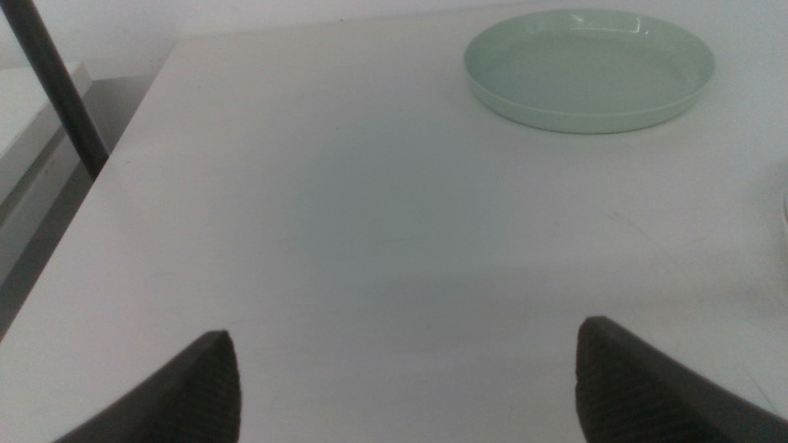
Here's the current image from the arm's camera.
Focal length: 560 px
Move the end effector until it points at the dark pole at (64, 103) — how far in each direction, sideways and vertical?
1) 23 centimetres right / 0 centimetres up
2) 23 centimetres left / 0 centimetres up
2
How far do the fingertips need to slide left or right to match up with the mint green bowl at (581, 71)?
1) 15 centimetres right
2) 15 centimetres left
1
Given the gripper's current pointing direction, how far ahead of the fingertips is the mint green bowl at (581, 71)?
1) 62 centimetres
2) 21 centimetres
3) 36 centimetres
3
In the direction the gripper is pointing, how far off is the dark pole at (64, 103)?
1) 45 centimetres
2) 30 centimetres
2
Per the end effector's camera, does it need to go up or down to point at the mint green bowl at (581, 71)?
1) down
2) up
2
